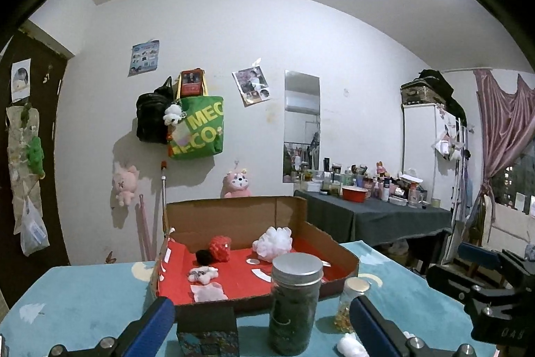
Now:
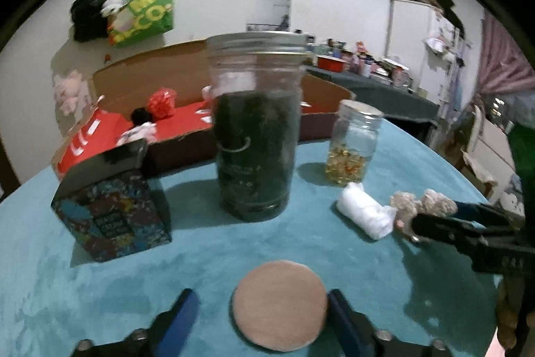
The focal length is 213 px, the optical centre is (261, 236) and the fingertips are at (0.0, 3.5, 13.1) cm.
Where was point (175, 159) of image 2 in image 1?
[239, 309]
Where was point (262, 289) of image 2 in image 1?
out of view
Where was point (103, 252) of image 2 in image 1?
out of view
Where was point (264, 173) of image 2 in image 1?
[296, 334]
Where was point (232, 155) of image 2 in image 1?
[280, 325]
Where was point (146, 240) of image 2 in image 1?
out of view
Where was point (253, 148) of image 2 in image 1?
[291, 324]
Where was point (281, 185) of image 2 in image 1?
[304, 339]
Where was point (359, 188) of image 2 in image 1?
[351, 336]
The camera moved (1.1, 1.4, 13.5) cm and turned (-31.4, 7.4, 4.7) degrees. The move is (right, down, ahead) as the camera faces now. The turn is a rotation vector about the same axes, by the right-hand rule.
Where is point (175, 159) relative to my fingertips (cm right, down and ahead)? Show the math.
In image 1: (239, 309)
Lens distortion: too large to triangulate
Estimated depth: about 19.0 cm
Right of the camera: about -8.5 cm
Down from the camera: about -7.7 cm
Offset = (right, down, depth) - fingertips = (-8.5, -7.7, 19.0) - (0.0, 3.5, 13.1) = (-8.5, -11.2, 5.9) cm
Between the fingers? no
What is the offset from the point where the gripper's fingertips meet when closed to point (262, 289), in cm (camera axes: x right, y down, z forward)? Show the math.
In image 1: out of view, so can't triangulate
Estimated depth: about 11.7 cm
Right of the camera = (x - centre x) * depth / focal length = (262 - 261) * 11.7 / 213 = 0.1 cm
Down from the camera = (y - centre y) * depth / focal length = (289 - 236) * 11.7 / 213 = 2.9 cm
Offset = (right, down, depth) - fingertips = (0.1, 2.9, 11.7) - (0.0, 3.5, 13.1) = (0.1, -0.6, -1.4) cm
Between the fingers? yes
